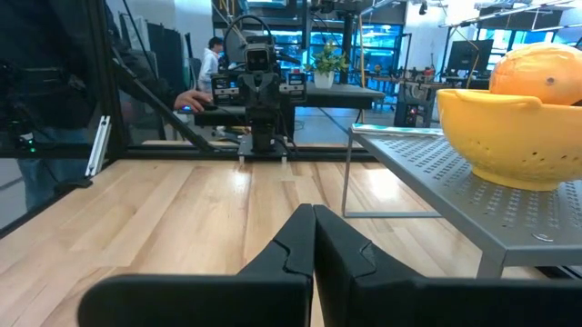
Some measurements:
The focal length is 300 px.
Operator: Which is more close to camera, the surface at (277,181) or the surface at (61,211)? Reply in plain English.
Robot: The surface at (61,211) is closest.
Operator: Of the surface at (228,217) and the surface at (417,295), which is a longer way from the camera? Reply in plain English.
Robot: It would be the surface at (228,217).
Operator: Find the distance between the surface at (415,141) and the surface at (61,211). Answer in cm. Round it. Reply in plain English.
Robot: Roughly 56 cm in a straight line.
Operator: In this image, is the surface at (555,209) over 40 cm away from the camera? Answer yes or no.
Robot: No
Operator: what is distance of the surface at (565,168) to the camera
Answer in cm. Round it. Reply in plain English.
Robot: The depth is 21 cm.
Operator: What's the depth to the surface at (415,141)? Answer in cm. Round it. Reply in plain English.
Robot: 39 cm from the camera.
